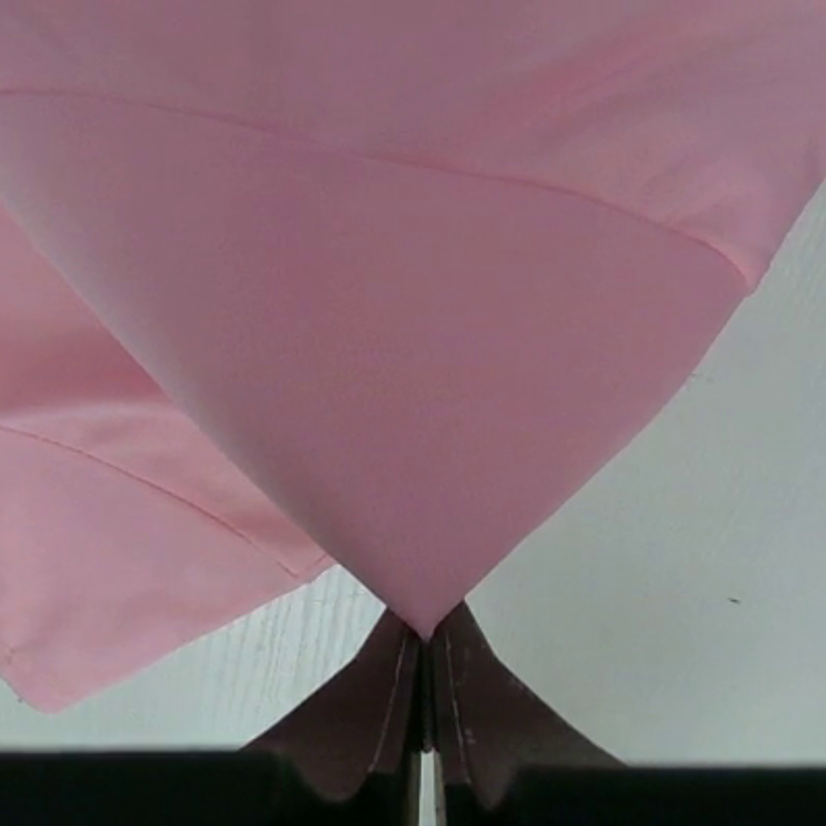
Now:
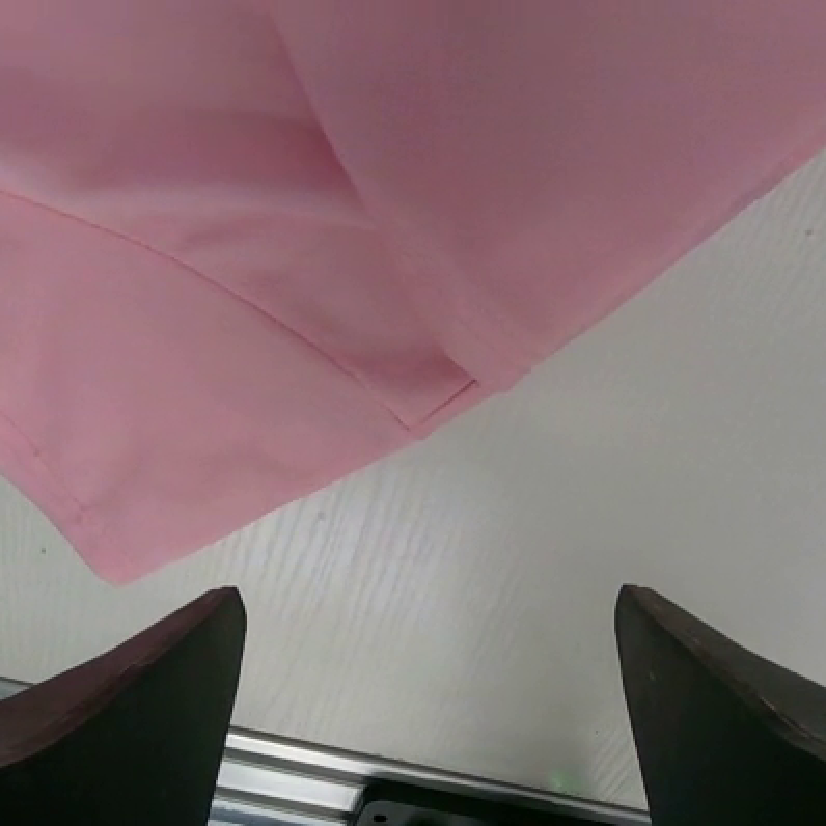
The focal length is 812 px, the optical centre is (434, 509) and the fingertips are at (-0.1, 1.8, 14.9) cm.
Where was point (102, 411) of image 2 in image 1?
[28, 574]
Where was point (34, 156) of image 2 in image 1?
out of view
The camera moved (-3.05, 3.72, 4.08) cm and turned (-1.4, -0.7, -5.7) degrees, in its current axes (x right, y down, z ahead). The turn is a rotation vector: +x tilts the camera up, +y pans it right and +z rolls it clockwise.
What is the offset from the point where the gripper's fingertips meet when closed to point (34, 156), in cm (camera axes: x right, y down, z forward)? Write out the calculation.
Same point in image 1: out of view, so can't triangulate
Estimated depth: about 21.0 cm
Right of the camera: about -10.5 cm
Down from the camera: about -9.2 cm
Offset = (right, down, depth) - fingertips = (-10.5, -9.2, 21.0) - (-0.1, 1.8, 14.9) = (-10.4, -11.0, 6.1) cm
Between the fingers? no
